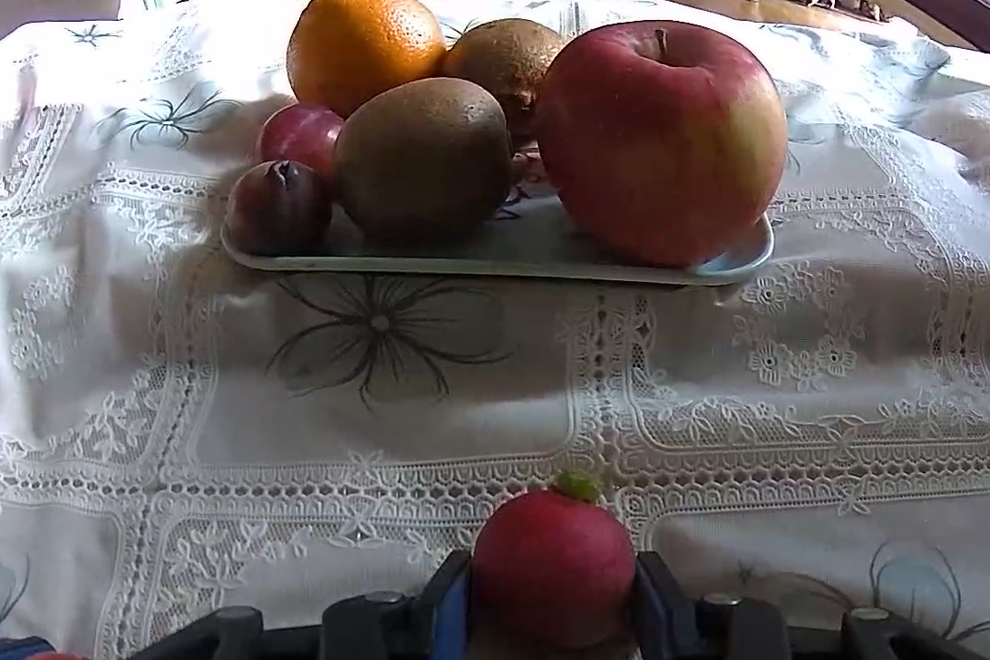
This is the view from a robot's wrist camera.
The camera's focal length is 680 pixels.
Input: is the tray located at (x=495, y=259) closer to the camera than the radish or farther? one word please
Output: farther
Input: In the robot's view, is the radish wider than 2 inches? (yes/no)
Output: no
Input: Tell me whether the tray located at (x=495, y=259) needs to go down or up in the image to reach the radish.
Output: down
